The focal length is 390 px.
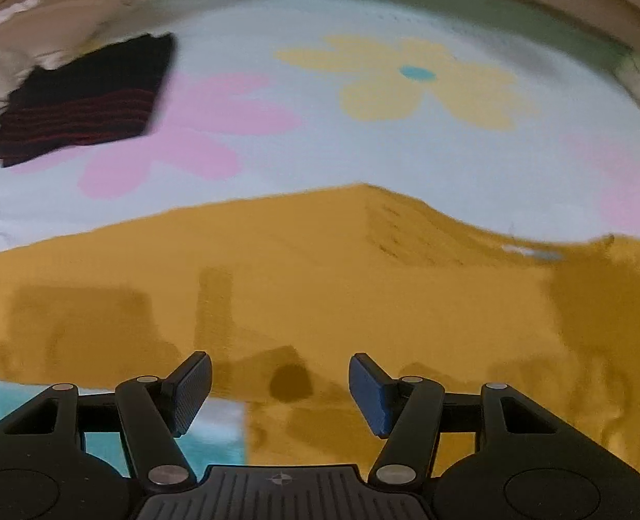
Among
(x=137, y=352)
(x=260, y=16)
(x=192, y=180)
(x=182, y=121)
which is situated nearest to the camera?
(x=137, y=352)

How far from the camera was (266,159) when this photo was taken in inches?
12.37

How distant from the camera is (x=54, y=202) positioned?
273mm

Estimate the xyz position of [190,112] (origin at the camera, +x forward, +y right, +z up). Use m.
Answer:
(0.354, -0.128, 0.151)

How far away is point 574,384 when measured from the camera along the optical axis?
0.205 metres

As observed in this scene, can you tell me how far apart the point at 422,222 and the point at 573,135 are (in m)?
0.311

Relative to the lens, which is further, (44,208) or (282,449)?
(44,208)

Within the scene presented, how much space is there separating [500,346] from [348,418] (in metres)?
0.108

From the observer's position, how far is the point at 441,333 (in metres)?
0.223

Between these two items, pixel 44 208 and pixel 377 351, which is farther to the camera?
pixel 44 208

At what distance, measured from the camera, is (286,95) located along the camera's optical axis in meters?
0.381

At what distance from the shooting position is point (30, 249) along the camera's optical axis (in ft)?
0.779

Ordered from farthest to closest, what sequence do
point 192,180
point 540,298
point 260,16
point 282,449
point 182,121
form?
point 260,16, point 182,121, point 192,180, point 540,298, point 282,449

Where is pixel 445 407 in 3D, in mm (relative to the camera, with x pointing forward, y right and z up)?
(96, 35, -40)

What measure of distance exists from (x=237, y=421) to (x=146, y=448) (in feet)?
0.419

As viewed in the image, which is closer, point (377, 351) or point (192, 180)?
point (377, 351)

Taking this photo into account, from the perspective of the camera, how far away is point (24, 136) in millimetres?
306

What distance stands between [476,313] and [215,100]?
1.051 feet

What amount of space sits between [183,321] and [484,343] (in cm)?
18.4

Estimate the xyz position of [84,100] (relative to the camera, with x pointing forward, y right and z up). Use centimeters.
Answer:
(34.5, -25.8, 18.3)

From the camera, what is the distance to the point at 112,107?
34.0 cm

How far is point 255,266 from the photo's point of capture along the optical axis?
0.242 meters

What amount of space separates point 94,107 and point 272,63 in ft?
0.705
